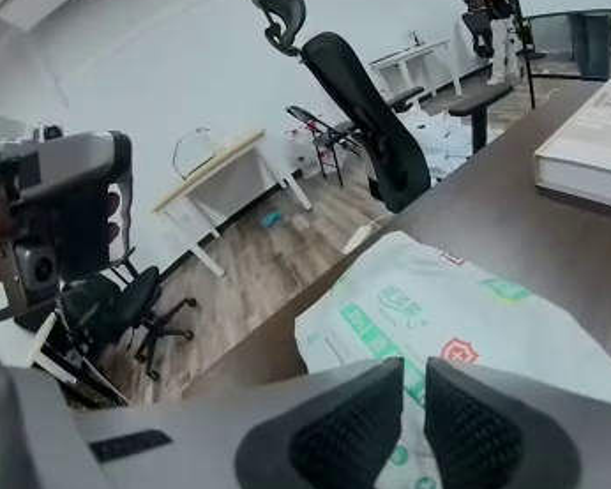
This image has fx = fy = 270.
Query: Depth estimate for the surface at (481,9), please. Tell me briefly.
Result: 2.19 metres from the camera.
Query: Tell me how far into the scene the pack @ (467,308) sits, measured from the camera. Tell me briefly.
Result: It's 0.11 metres away.
